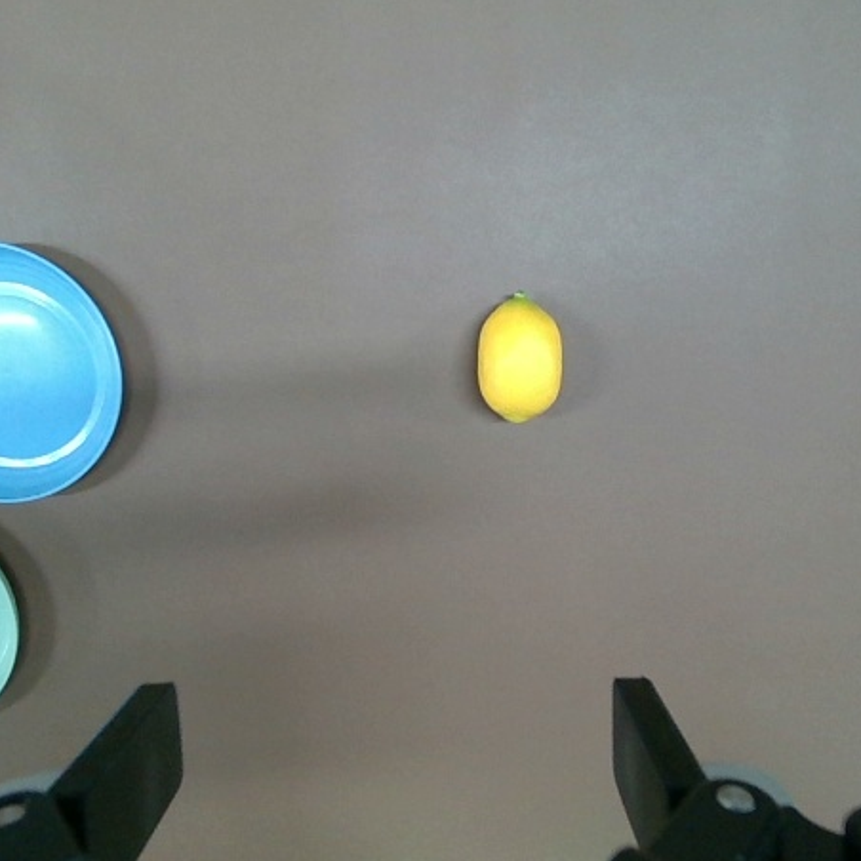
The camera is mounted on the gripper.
Q: alignment move for the lemon at (x=520, y=334)?
A: Roughly 6.4 cm right and 8.0 cm up.
Q: Would the lemon at (x=520, y=334) remain out ahead of the end effector after it moves 60 cm forward? True or false?
A: false
